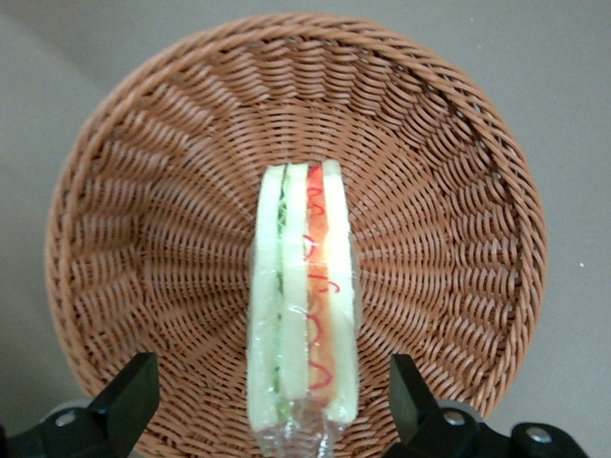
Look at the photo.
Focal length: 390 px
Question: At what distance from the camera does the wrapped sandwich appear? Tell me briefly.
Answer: Along the camera's viewing axis, the wrapped sandwich is 7 inches out.

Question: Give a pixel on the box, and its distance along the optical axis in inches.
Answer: The camera can't see the box from here.

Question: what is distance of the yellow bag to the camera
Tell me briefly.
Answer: I can't tell, because I don't see any yellow bag.

